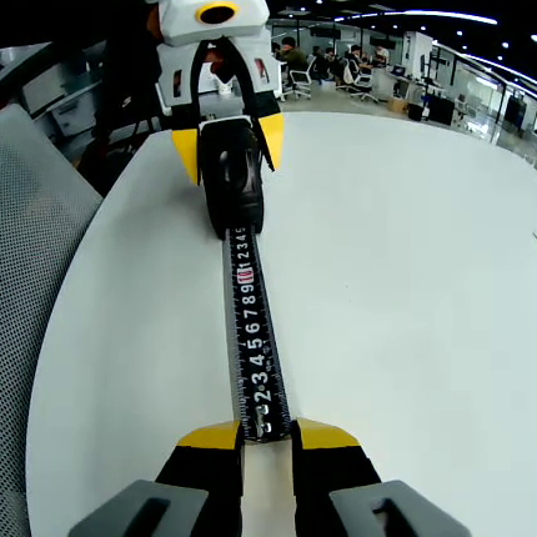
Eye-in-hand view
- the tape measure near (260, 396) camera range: 0.12m
